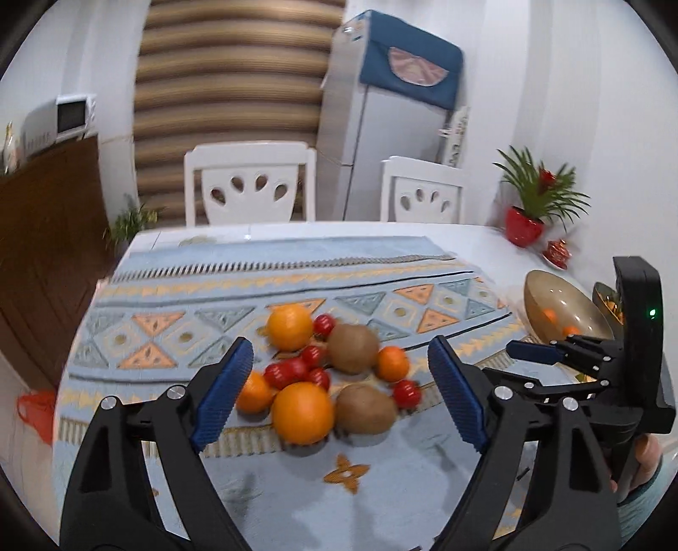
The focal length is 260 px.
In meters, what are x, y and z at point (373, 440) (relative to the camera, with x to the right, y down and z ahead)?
(0.035, 0.168, 0.221)

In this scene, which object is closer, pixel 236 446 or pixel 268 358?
pixel 236 446

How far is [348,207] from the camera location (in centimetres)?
128.4

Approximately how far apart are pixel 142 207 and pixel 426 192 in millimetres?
1807

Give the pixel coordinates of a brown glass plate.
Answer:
(546, 296)

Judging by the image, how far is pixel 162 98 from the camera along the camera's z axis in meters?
1.088

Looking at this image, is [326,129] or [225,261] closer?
[225,261]

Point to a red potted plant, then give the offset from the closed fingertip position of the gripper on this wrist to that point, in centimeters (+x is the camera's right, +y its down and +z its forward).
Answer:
(523, 224), offset (61.4, -19.4, 57.5)

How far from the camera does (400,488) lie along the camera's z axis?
0.177 m

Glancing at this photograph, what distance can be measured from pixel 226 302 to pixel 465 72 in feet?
4.792

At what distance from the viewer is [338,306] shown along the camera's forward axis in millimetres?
374

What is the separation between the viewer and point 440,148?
120.9 centimetres

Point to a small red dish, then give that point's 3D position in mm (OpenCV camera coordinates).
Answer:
(559, 253), at (728, -63, 638)

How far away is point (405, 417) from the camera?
0.245 m

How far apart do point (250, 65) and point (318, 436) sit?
182.6cm

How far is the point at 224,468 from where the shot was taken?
16.9 cm

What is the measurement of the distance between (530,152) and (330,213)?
99.4 cm

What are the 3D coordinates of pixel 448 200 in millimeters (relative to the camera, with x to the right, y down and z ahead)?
(388, -254, 849)

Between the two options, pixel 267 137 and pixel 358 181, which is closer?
pixel 358 181

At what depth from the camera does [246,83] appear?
1.258 metres
